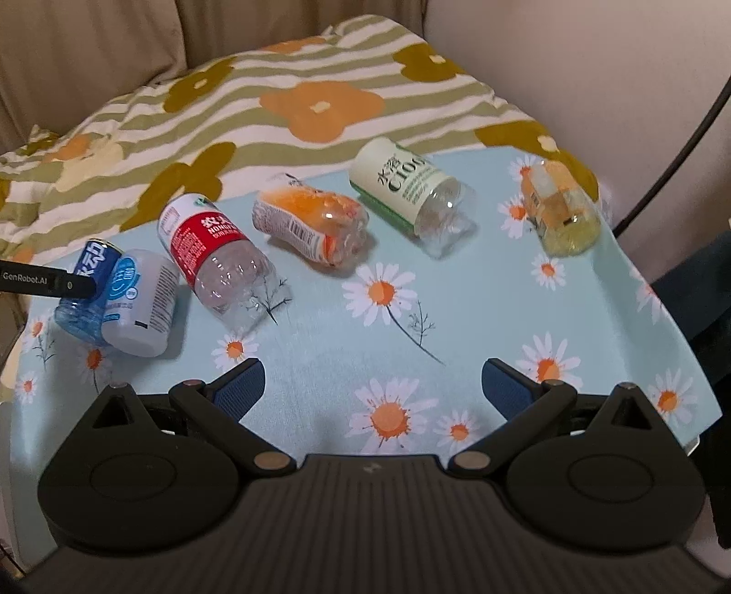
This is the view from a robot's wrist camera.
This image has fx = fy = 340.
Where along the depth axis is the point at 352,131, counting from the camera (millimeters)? 687 millimeters
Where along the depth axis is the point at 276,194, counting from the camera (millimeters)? 263 millimeters
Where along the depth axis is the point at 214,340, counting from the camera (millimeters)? 256 millimeters
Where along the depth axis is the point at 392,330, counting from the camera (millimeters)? 262 millimeters
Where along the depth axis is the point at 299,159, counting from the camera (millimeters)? 618 millimeters
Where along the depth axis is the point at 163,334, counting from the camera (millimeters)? 229 millimeters
